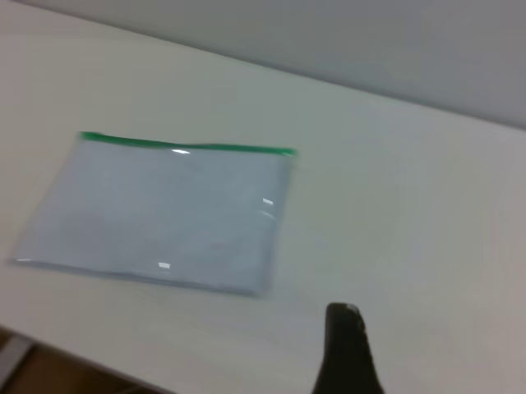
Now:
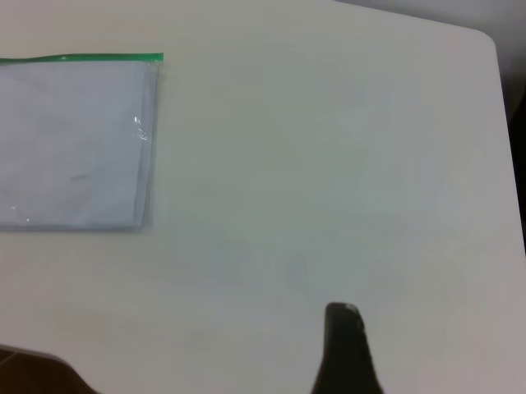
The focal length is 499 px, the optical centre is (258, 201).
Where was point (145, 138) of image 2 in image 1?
[272, 217]
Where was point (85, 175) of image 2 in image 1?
[222, 244]
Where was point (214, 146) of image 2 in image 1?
[331, 231]
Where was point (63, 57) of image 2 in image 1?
[215, 146]
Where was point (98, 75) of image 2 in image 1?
[239, 162]
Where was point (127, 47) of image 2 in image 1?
[265, 141]
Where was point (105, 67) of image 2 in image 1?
[246, 156]
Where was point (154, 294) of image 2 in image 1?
[269, 355]
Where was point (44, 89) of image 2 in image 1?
[196, 170]
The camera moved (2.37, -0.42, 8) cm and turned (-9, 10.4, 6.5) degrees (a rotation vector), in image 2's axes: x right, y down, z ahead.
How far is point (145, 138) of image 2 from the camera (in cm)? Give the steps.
Same point in image 1: (272, 217)
Lens distortion: small
Without the rotation = (272, 217) rotated by (9, -10.4, -6.5) degrees = (178, 141)
Parallax in x = 178 - 145 = 33 px
Pixels from centre = 178 - 258 = -80 px
Depth = (focal length × move right - pixels from centre × move ahead) / parallax = (499 × 2.37 - (-80) × 8) / 33 = (1182.63 - (-640)) / 33 = 1822.63 / 33 = 55.2 cm
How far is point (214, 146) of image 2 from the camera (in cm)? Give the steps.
Same point in image 1: (331, 231)
Lens distortion: small
Without the rotation = (331, 231) rotated by (9, -10.4, -6.5) degrees = (238, 149)
Parallax in x = 238 - 214 = 24 px
Pixels from centre = 238 - 258 = -20 px
Depth = (focal length × move right - pixels from centre × move ahead) / parallax = (499 × 2.37 - (-20) × 8) / 24 = (1182.63 - (-160)) / 24 = 1342.63 / 24 = 55.9 cm
